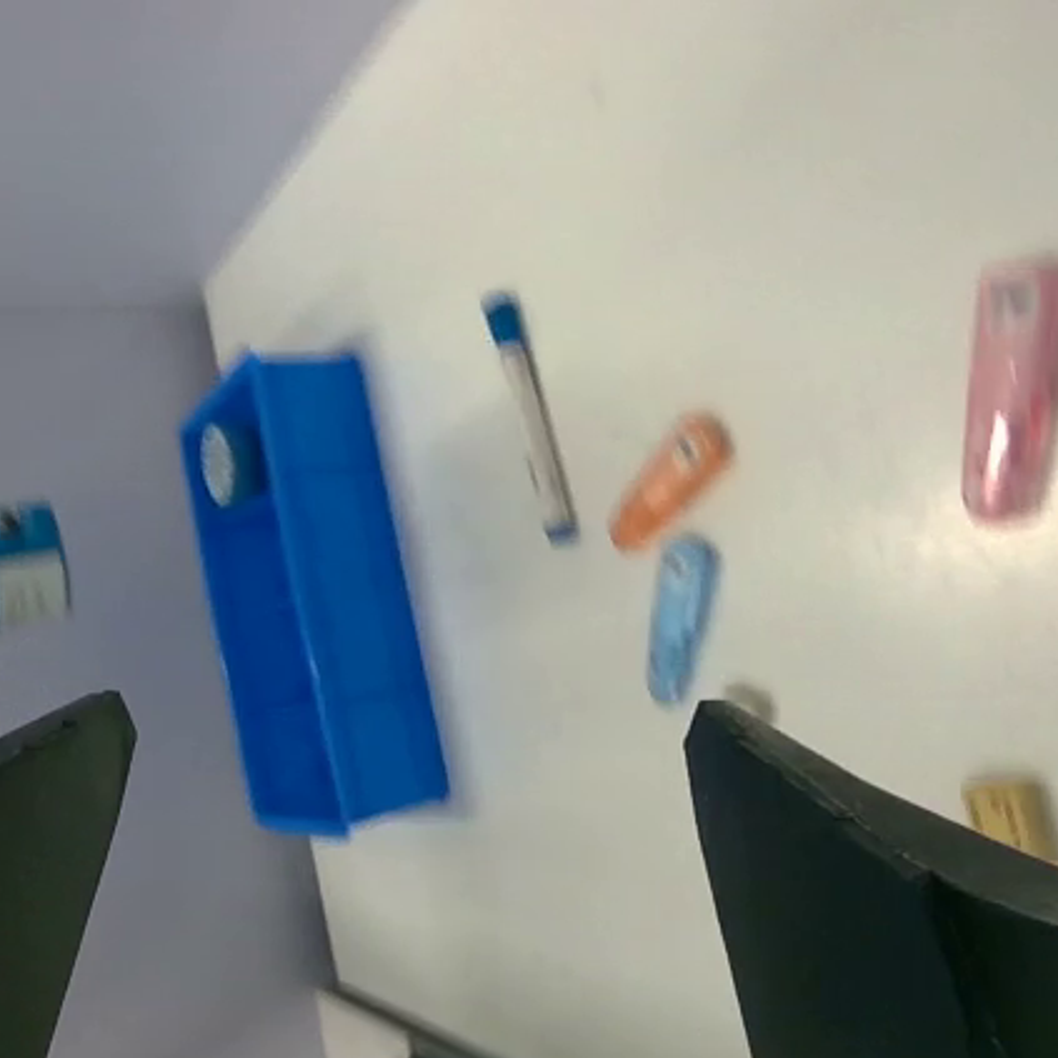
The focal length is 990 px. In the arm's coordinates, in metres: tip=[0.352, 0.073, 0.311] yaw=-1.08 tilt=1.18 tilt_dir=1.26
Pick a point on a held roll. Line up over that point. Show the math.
Held roll: at (6, 561)
Spot straight below the gripper: right of the picture
Gap right in the picture ≈ -0.404 m
Gap up in the picture ≈ -0.013 m
Picture right, in the arm's axes = (cos(yaw), sin(yaw)) = (cos(-1.08), sin(-1.08)) = (0.471, -0.882)
Picture up, in the arm's axes = (-sin(yaw), cos(yaw)) = (0.882, 0.471)
Move = gap right · picture right + gap up · picture up = -0.404 · (0.471, -0.882) + (-0.013) · (0.882, 0.471) = (-0.202, 0.350) m
Target = tip + move = (0.352, 0.073) + (-0.202, 0.350) = (0.150, 0.423) m
Distance to move = √((-0.202)² + 0.350²) = 0.404 m
Lined up already (within 0.02 m)? 0.404 ≥ 0.02, so no
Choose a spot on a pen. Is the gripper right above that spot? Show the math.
Pen: at (529, 413)
Spot straight below the gripper: right of the picture
Gap right in the picture ≈ -0.328 m
Gap up in the picture ≈ 0.063 m
Picture right, in the arm's axes = (cos(yaw), sin(yaw)) = (cos(-1.08), sin(-1.08)) = (0.471, -0.882)
Picture up, in the arm's axes = (-sin(yaw), cos(yaw)) = (0.882, 0.471)
Move = gap right · picture right + gap up · picture up = -0.328 · (0.471, -0.882) + 0.063 · (0.882, 0.471) = (-0.099, 0.319) m
Target = tip + move = (0.352, 0.073) + (-0.099, 0.319) = (0.253, 0.392) m
Distance to move = √((-0.099)² + 0.319²) = 0.334 m
Lined up (within 0.02 m)? 0.334 ≥ 0.02, so no
